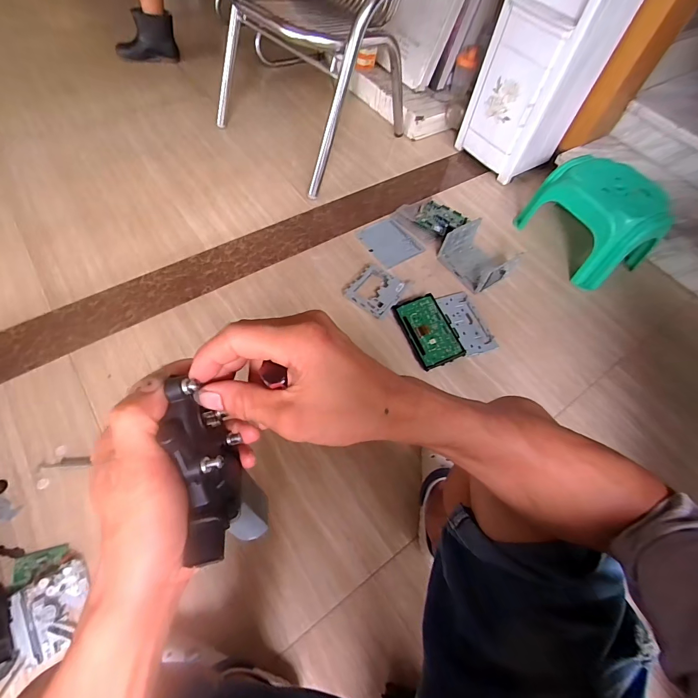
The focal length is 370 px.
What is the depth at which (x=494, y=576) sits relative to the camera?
1.160 ft

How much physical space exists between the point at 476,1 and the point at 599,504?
5.047 ft

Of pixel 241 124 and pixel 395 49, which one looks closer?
pixel 395 49

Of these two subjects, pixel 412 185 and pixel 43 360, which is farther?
pixel 412 185

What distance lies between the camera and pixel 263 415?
0.719 feet

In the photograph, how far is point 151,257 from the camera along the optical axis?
1.04 metres

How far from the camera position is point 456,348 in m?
0.93

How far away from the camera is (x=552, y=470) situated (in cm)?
26.8

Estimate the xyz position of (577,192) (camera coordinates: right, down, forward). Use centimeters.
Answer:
(60.6, -41.5, 97.5)

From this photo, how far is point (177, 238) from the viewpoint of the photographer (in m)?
1.08

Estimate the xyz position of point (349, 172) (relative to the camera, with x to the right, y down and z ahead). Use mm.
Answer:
(1, -615, 1282)

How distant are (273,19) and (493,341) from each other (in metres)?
1.16

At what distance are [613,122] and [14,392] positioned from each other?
173.5 centimetres

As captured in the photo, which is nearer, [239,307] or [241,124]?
[239,307]

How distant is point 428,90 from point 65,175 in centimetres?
128.0

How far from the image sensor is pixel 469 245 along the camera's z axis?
1114 mm

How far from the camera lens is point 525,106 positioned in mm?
1057

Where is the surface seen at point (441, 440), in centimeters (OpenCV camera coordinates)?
(6.2, 6.1, 24.5)

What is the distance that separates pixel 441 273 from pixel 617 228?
1.424ft

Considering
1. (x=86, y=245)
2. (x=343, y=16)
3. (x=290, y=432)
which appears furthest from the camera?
(x=343, y=16)

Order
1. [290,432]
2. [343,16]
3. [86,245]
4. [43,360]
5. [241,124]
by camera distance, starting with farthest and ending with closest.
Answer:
[241,124], [343,16], [86,245], [43,360], [290,432]

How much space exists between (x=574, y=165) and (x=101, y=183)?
1.38 meters

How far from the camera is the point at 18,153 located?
1161 millimetres
